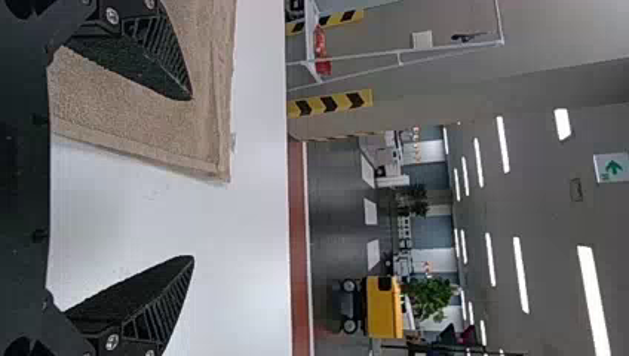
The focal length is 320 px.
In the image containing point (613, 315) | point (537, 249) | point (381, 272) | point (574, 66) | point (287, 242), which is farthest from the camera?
point (381, 272)

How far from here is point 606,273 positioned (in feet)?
9.897

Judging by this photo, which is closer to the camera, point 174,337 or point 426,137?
point 174,337

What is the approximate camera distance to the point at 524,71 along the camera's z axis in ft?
6.260

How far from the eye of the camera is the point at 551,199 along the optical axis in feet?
13.398

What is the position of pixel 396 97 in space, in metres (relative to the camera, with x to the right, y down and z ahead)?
(0.519, -0.532, 2.154)

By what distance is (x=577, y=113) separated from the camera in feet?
10.585

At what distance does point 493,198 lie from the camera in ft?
23.126

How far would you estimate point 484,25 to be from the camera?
6.645ft

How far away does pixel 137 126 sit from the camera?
0.262m

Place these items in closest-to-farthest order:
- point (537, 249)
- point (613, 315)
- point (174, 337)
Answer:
point (174, 337) → point (613, 315) → point (537, 249)

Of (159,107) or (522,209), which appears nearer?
(159,107)

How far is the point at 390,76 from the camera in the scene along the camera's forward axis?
216.4 cm

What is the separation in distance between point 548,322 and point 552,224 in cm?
155.0

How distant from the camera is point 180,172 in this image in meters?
0.311

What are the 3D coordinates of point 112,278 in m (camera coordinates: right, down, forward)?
(-0.150, 0.074, 0.231)

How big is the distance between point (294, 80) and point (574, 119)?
2998mm

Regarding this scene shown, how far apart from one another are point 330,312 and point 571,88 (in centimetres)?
303.7

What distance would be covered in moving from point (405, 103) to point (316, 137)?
968mm

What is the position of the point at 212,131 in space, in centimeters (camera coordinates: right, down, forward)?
(-11.9, -5.1, 36.1)

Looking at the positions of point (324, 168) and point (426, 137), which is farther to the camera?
point (426, 137)

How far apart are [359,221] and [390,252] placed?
493.3cm

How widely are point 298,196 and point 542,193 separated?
349.4 cm
